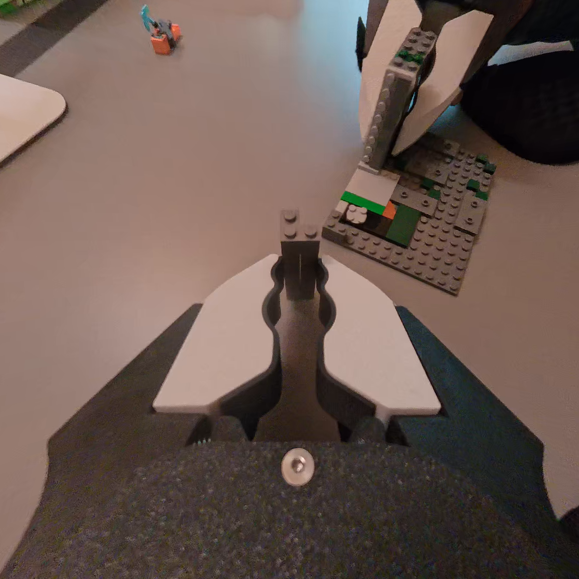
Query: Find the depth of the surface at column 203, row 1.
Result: about 33.6 centimeters
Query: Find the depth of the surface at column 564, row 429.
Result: about 14.2 centimeters
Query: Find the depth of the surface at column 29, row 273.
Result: about 17.8 centimeters
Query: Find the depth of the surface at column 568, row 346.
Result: about 16.1 centimeters
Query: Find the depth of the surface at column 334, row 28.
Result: about 31.6 centimeters
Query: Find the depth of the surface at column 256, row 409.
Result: about 7.3 centimeters
